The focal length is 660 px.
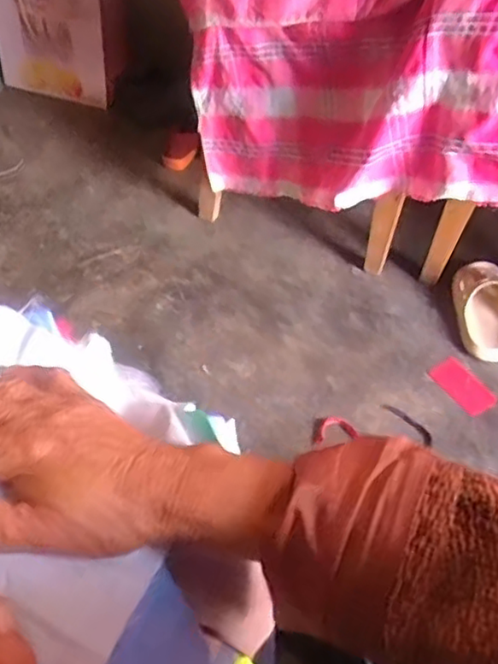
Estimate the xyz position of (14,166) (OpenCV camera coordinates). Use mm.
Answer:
(-495, -349, 1359)

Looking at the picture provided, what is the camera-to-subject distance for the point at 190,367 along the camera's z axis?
1.05 meters

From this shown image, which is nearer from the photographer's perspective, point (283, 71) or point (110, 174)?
point (283, 71)

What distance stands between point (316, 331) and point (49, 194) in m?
0.61

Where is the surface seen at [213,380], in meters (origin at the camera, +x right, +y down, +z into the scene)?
(-0.054, 0.073, 1.030)

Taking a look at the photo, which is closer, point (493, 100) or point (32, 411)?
point (32, 411)

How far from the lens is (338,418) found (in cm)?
102.1

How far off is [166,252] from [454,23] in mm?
637

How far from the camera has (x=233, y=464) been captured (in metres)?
0.34

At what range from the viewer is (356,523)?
31.6 centimetres

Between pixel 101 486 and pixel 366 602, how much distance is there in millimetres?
132

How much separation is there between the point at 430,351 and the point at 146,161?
692 millimetres

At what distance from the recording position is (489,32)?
796mm

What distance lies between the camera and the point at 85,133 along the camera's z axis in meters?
1.43

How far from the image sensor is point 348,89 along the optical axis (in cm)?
97.5

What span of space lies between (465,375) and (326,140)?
0.44m

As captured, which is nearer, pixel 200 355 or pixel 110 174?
pixel 200 355

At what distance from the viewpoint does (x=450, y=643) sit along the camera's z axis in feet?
0.99

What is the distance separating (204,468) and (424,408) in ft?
2.52

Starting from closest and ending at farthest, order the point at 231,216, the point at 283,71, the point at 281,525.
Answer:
the point at 281,525 < the point at 283,71 < the point at 231,216

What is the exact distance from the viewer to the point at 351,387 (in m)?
1.06

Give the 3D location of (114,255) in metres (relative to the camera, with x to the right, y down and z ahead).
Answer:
(-0.245, -0.138, 1.189)

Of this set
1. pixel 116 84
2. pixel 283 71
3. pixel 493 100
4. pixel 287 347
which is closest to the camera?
pixel 493 100
